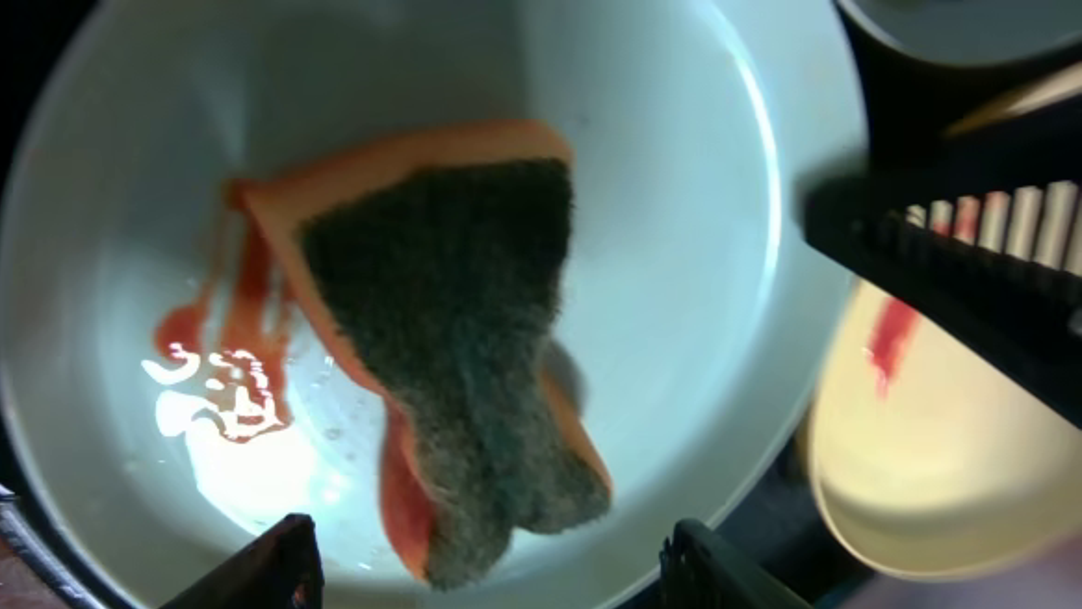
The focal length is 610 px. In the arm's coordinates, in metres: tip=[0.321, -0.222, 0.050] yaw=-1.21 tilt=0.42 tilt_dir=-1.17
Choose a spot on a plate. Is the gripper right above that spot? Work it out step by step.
Plate: pixel (696, 93)
Going straight down, the gripper lands at: (444, 474)
Error right in the image ≈ 0.071 m
Error up in the image ≈ 0.063 m
Image right, in the arm's axes = (cos(yaw), sin(yaw)) = (cos(-1.21), sin(-1.21)) = (0.353, -0.936)
Image up, in the arm's axes = (-sin(yaw), cos(yaw)) = (0.936, 0.353)
Move = error right × image right + error up × image up = 0.071 × (0.353, -0.936) + 0.063 × (0.936, 0.353) = (0.084, -0.044) m
Goal = tip + move = (0.321, -0.222) + (0.084, -0.044) = (0.405, -0.266) m
Distance to move = √(0.084² + (-0.044)²) = 0.095 m
Lined up (within 0.02 m)? 0.095 ≥ 0.02, so no
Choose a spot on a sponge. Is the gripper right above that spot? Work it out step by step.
Sponge: pixel (416, 229)
Going straight down, the gripper lands at: (444, 474)
Error right in the image ≈ -0.003 m
Error up in the image ≈ 0.046 m
Image right, in the arm's axes = (cos(yaw), sin(yaw)) = (cos(-1.21), sin(-1.21)) = (0.353, -0.936)
Image up, in the arm's axes = (-sin(yaw), cos(yaw)) = (0.936, 0.353)
Move = error right × image right + error up × image up = -0.003 × (0.353, -0.936) + 0.046 × (0.936, 0.353) = (0.042, 0.019) m
Goal = tip + move = (0.321, -0.222) + (0.042, 0.019) = (0.363, -0.203) m
Distance to move = √(0.042² + 0.019²) = 0.046 m
Lined up (within 0.02 m)? 0.046 ≥ 0.02, so no
